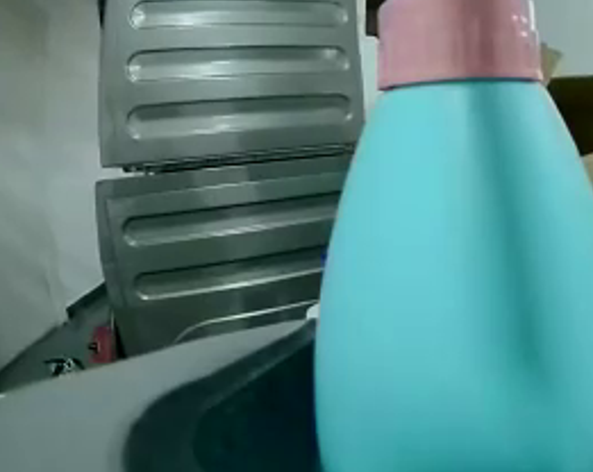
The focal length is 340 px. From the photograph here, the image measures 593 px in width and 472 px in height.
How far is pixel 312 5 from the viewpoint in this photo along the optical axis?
1.876ft

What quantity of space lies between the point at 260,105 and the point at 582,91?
0.66m

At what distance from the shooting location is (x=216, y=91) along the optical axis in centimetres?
59.2

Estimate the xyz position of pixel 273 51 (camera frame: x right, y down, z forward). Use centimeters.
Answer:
(-6.1, -31.6, 58.5)

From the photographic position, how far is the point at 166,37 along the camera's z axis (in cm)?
56.7

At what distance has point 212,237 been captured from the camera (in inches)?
24.91

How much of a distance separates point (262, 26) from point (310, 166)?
0.27m

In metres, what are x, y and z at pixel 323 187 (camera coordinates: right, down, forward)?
(0.046, -0.086, 0.632)

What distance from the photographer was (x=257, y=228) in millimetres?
636

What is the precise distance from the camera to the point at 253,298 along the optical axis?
0.66 metres

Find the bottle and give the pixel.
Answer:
(480, 334)

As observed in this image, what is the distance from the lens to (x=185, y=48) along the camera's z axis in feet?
1.88

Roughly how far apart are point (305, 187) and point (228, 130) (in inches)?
6.38

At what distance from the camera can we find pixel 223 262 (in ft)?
2.10
